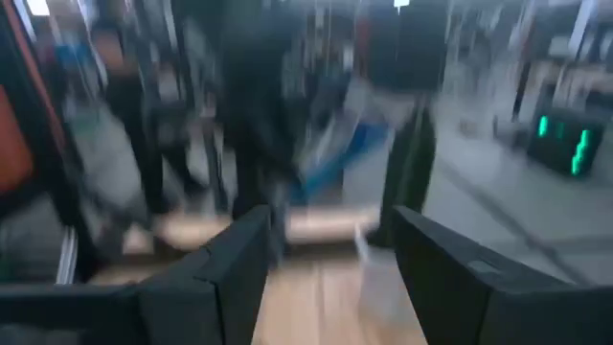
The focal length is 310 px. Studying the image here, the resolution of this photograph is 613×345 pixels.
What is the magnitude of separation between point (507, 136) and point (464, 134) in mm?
472

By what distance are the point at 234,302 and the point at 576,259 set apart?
95.55 inches

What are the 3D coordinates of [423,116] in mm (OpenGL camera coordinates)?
(166, 76, -434)

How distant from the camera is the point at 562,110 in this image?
3.036 m

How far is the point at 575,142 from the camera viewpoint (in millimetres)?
2787

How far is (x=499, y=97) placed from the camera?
13.539 feet

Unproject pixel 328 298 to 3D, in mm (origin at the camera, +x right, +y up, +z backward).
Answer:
(42, -243, -587)

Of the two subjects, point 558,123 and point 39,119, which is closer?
point 39,119

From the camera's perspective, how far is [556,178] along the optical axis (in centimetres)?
272.6

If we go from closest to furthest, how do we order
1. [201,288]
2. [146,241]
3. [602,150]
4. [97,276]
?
[201,288] < [97,276] < [146,241] < [602,150]

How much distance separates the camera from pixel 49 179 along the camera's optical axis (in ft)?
1.919

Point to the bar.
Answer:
[334, 157]

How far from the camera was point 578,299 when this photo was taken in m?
0.043

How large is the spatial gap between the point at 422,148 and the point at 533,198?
2595 millimetres

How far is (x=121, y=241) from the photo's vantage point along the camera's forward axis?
75.1cm

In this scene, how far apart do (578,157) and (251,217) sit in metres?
3.667

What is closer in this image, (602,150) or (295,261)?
(295,261)

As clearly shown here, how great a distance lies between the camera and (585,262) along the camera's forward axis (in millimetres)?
1792
